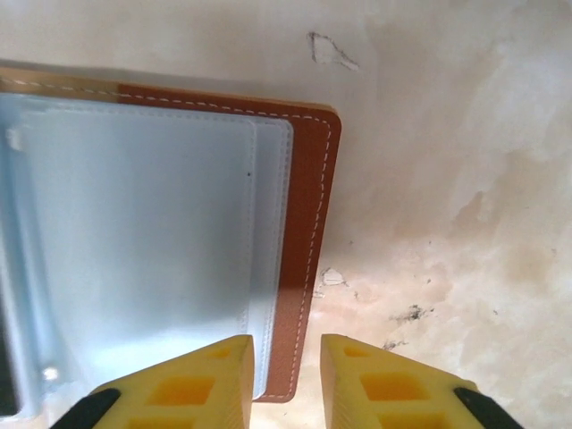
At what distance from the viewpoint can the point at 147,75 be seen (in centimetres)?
9.0

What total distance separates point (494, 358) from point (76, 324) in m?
0.170

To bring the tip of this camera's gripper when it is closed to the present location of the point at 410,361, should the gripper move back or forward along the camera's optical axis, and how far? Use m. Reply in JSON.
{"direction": "back", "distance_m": 0.020}

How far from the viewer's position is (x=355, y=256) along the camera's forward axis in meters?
0.123

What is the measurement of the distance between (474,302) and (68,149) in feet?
0.502

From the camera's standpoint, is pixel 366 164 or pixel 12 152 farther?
pixel 366 164

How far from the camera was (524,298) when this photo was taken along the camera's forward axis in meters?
0.149

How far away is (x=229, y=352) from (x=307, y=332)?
56mm

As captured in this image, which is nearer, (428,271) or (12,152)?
(12,152)

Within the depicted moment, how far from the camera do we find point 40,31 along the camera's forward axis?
0.082m

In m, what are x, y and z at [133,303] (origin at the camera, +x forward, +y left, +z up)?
(0.109, 0.047, -0.026)

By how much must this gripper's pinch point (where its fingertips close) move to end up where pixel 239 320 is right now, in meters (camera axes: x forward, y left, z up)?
(0.025, 0.016, 0.001)

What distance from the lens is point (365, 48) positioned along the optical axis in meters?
0.099

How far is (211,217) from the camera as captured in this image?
104 millimetres

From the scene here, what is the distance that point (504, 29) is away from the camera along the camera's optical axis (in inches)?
4.16

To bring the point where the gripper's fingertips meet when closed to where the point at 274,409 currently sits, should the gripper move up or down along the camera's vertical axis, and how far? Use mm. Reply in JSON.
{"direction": "down", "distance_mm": 42}

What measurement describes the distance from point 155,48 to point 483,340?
0.166 m

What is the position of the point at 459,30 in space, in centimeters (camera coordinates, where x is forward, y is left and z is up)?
(10.3, -5.2, 5.6)

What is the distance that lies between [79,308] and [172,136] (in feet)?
0.198

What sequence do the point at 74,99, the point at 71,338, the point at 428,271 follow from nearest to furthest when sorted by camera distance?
the point at 74,99
the point at 71,338
the point at 428,271

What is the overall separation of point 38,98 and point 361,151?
0.290 ft

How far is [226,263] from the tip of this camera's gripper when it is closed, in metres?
0.033

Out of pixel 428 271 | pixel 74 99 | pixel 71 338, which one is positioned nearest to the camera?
pixel 74 99

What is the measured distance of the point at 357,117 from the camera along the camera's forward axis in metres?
0.106

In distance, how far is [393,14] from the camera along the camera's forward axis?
9.8cm

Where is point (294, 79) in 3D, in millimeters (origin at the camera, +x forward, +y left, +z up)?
(98, -2, 39)

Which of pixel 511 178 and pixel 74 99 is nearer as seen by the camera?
pixel 74 99
